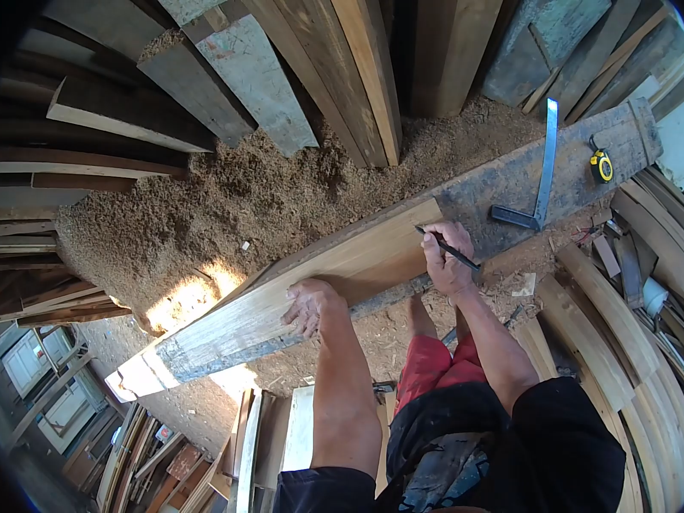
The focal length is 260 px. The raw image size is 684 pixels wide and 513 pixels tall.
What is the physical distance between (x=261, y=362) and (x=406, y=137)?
154.5 cm

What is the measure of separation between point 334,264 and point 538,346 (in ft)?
3.991

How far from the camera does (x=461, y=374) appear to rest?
23.10 inches

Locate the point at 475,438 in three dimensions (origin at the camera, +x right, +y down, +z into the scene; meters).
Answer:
(0.206, 0.288, 0.303)

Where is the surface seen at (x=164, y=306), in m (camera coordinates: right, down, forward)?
(-0.904, 0.247, 1.097)

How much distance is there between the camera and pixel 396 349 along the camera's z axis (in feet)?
4.309

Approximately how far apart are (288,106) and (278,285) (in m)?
0.460

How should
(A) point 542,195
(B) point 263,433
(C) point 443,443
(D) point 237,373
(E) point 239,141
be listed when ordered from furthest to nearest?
1. (D) point 237,373
2. (B) point 263,433
3. (E) point 239,141
4. (A) point 542,195
5. (C) point 443,443

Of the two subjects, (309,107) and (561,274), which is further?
(561,274)

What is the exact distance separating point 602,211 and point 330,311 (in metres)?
1.432

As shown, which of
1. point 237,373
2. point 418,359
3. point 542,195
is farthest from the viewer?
point 237,373

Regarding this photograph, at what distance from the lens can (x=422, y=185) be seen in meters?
0.895

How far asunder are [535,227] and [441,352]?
0.469 metres

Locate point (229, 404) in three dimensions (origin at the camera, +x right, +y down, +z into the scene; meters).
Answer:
(-0.977, 1.242, 1.840)

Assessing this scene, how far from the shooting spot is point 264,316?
577 millimetres

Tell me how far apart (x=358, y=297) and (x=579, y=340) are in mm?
1135

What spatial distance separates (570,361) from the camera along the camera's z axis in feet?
2.654

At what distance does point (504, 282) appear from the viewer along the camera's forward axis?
1096 millimetres

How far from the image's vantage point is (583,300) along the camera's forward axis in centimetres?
89.0

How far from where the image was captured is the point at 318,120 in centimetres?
74.2

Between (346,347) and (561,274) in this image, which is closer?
(346,347)

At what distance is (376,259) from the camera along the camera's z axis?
489 mm

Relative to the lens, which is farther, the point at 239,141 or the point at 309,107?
the point at 239,141
